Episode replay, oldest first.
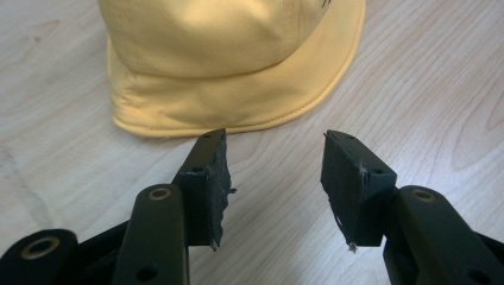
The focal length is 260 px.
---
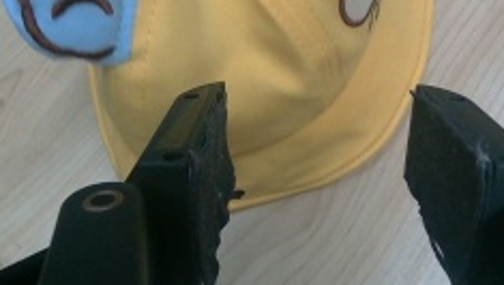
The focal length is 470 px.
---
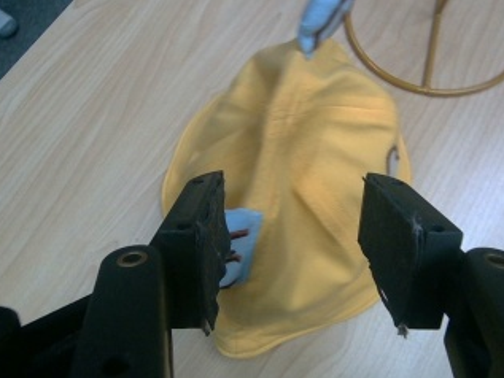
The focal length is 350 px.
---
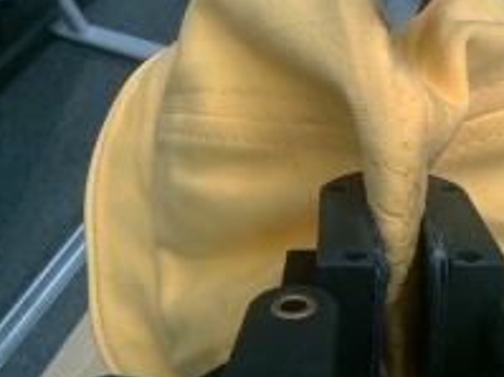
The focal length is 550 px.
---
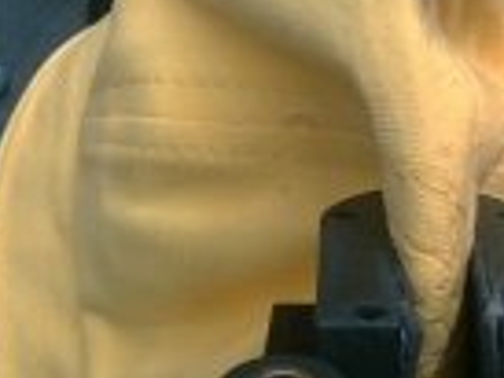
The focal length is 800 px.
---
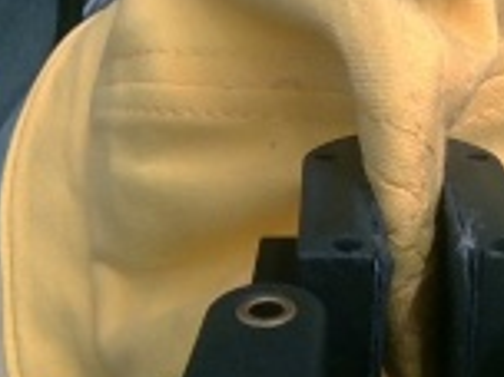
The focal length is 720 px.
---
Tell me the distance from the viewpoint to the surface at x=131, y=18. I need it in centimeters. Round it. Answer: Approx. 14 cm.
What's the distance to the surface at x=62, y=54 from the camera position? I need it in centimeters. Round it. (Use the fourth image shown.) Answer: Approx. 185 cm.
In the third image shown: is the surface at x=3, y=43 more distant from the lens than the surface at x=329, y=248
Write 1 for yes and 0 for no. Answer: 1
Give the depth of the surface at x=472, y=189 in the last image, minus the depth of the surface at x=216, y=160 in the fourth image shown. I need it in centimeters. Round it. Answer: -4 cm.
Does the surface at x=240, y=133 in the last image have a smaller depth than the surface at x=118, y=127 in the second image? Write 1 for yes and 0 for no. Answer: 1
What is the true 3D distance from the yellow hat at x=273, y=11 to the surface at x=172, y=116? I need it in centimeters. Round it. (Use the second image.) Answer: Approx. 8 cm.
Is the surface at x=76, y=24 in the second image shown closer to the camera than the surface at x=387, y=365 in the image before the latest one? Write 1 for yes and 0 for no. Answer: 0
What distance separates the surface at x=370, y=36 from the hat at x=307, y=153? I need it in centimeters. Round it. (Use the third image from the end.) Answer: Approx. 4 cm.
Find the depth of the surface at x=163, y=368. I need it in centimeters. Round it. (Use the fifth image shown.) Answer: Approx. 15 cm.
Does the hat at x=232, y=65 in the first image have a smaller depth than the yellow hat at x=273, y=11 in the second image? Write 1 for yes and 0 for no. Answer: 1
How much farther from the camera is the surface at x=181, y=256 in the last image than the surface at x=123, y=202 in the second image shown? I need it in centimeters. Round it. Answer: 7 cm.
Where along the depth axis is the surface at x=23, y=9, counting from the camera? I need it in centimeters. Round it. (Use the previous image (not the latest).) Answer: Approx. 178 cm.
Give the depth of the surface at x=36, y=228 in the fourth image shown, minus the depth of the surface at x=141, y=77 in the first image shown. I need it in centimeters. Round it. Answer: 132 cm.
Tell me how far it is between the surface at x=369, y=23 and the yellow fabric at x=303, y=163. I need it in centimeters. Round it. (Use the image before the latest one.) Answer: Approx. 4 cm.
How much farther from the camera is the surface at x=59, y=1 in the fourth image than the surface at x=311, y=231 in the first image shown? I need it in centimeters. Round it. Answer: 159 cm.
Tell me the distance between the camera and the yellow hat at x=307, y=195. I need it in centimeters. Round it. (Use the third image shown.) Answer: Approx. 17 cm.
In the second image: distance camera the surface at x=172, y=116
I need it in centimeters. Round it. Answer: Approx. 10 cm.
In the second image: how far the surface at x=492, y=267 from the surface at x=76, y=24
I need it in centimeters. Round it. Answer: Approx. 12 cm.
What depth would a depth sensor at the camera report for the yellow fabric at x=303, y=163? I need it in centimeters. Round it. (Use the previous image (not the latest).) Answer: Approx. 13 cm.
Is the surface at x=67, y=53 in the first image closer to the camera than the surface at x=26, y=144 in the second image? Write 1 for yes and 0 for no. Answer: 1
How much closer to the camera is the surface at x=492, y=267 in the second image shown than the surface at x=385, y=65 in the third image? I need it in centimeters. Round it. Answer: 21 cm.
